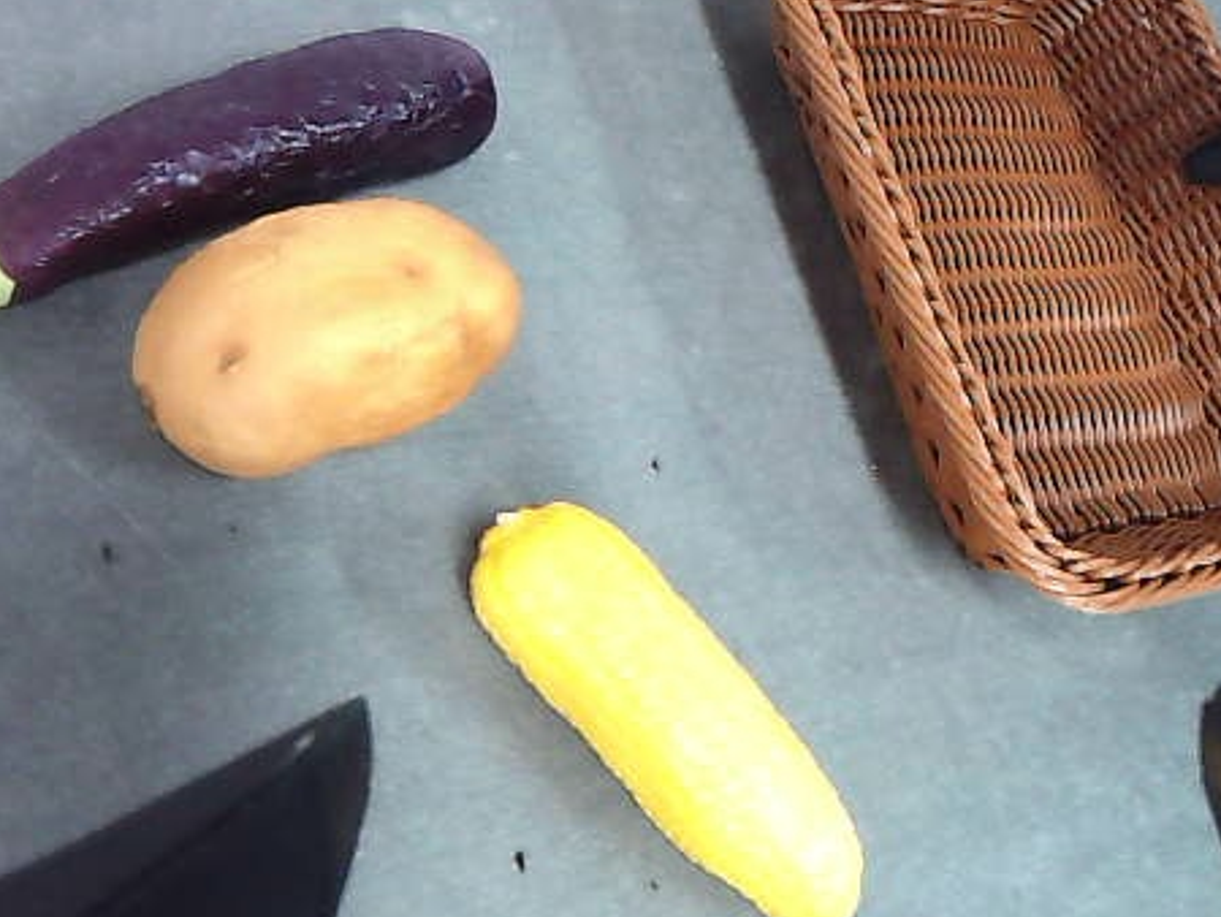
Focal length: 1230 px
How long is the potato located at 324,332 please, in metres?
Somewhere around 0.092 m.
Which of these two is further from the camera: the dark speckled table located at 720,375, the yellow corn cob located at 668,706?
Looks like the dark speckled table.
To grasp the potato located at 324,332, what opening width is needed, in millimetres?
The potato located at 324,332: about 60 mm.
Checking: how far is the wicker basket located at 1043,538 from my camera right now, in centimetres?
The wicker basket located at 1043,538 sits about 34.5 cm away.
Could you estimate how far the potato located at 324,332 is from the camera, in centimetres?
29.1 cm, roughly.
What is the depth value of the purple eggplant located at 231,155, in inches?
Its depth is about 12.7 in.
